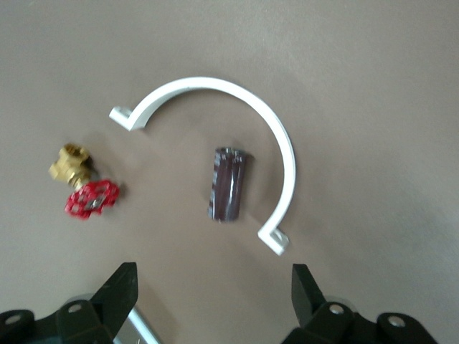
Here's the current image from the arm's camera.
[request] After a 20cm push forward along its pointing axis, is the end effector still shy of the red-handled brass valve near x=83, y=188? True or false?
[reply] false
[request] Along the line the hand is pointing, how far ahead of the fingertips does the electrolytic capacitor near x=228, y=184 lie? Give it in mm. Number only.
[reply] 77
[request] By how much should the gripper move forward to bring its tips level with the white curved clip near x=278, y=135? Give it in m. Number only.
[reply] 0.063
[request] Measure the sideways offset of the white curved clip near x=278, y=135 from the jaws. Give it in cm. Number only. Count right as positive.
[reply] 4.7
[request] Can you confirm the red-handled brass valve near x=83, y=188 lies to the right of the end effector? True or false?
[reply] false
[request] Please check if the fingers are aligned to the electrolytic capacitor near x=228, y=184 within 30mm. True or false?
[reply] false
